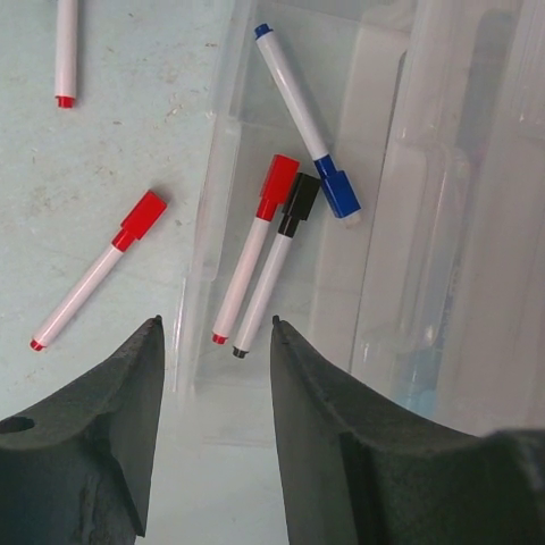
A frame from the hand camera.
Seen from the wrist camera, if the arm fetches the blue-capped marker at (336,186) and brings it back to the gripper's starting point, is the trip out a move to the left?
no
Suppose the image were accidentally flipped horizontally. Would the blue-capped marker at (336,186) then show up to the right or left of the red-capped marker at (149,209)?
left
To find the red-capped marker at (149,209) in a copy of this photo flipped top-to-bottom, should you look on the left or right?
left
